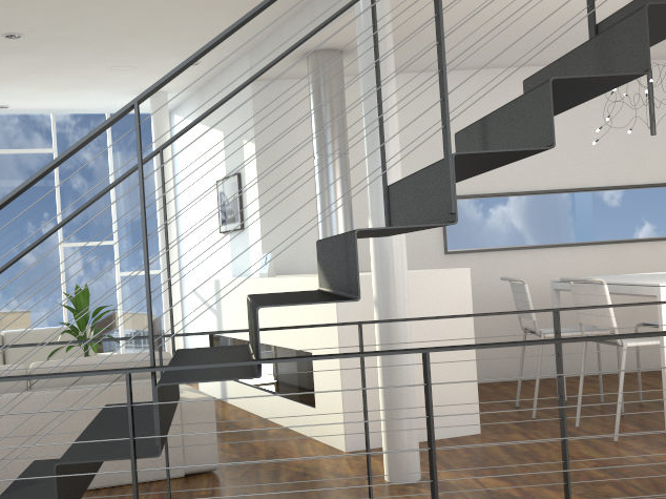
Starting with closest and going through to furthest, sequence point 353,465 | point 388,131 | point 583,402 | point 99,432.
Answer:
point 99,432 → point 388,131 → point 353,465 → point 583,402

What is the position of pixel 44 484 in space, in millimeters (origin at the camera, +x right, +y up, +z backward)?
(-832, -679, -2633)

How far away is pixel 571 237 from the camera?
6789 mm

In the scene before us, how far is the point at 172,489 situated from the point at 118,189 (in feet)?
16.5

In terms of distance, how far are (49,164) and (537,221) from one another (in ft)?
16.7

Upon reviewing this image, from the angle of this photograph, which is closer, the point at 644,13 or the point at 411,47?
the point at 644,13

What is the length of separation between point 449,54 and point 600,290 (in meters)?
2.19

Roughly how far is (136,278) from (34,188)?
1.23 meters

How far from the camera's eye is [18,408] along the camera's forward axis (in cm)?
384

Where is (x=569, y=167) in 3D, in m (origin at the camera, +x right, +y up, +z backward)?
(1.67, 0.58, -6.70)

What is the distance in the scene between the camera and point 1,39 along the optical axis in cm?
560

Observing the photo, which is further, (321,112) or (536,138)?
(321,112)

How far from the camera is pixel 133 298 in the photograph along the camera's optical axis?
8.53m

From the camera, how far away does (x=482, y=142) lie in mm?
2855

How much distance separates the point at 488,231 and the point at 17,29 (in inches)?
136

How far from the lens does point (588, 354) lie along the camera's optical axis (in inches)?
263

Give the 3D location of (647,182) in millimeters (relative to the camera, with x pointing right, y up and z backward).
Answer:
(2222, 475, -6766)

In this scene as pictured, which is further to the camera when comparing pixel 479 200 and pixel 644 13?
pixel 479 200

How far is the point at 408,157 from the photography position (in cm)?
657

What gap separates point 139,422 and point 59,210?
6019mm

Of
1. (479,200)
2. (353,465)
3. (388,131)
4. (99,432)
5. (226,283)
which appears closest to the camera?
(99,432)

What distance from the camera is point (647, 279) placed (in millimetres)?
4736

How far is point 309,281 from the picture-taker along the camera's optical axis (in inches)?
189
